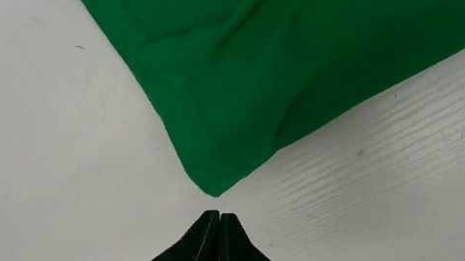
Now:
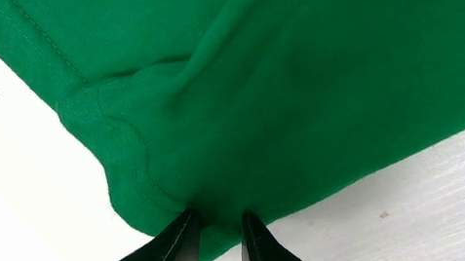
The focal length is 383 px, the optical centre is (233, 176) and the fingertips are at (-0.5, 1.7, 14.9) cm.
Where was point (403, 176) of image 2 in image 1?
[374, 116]
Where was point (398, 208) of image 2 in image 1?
[370, 147]
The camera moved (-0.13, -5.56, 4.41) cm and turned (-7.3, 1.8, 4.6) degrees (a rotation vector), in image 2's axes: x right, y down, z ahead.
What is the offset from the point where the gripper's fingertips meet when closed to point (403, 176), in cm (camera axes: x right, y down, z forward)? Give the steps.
Match in image 1: (374, 116)
Lens distortion: small
Corrected for the turn = (374, 116) rotated by (7.3, -1.8, -4.6) degrees = (357, 55)
Parallax in y = 55 - 176 = -121 px
Pixels from centre = 55 - 176 = -121 px
Depth = (focal length · move down - pixels from centre · move ahead) / parallax = (383 · (-5.56) - (-121) · 4.41) / (-121) = (-2129.48 - (-533.61)) / (-121) = -1595.87 / (-121) = 13.2 cm
Right of the camera = (x - centre x) · depth / focal length = (403 - 233) · 13.2 / 383 = 5.9 cm
Down from the camera = (y - centre y) · depth / focal length = (176 - 176) · 13.2 / 383 = 0.0 cm
Offset = (right, down, depth) - fingertips = (5.9, 0.0, 13.2) - (-0.5, 1.7, 14.9) = (6.4, -1.7, -1.7) cm
Would the fingertips close on that exact spot? no
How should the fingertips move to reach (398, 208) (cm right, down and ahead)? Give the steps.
Match in image 1: (370, 147)
Lens distortion: small
Corrected for the turn = (370, 147) rotated by (7.3, -1.8, -4.6) degrees = (354, 87)
Parallax in y = 87 - 208 = -121 px
Pixels from centre = 87 - 176 = -89 px
Depth = (focal length · move down - pixels from centre · move ahead) / parallax = (383 · (-5.56) - (-89) · 4.41) / (-121) = (-2129.48 - (-392.49)) / (-121) = -1736.99 / (-121) = 14.4 cm
Right of the camera = (x - centre x) · depth / focal length = (398 - 233) · 14.4 / 383 = 6.2 cm
Down from the camera = (y - centre y) · depth / focal length = (208 - 176) · 14.4 / 383 = 1.2 cm
Offset = (right, down, depth) - fingertips = (6.2, 1.2, 14.4) - (-0.5, 1.7, 14.9) = (6.7, -0.5, -0.5) cm
Would the fingertips close on that exact spot? no
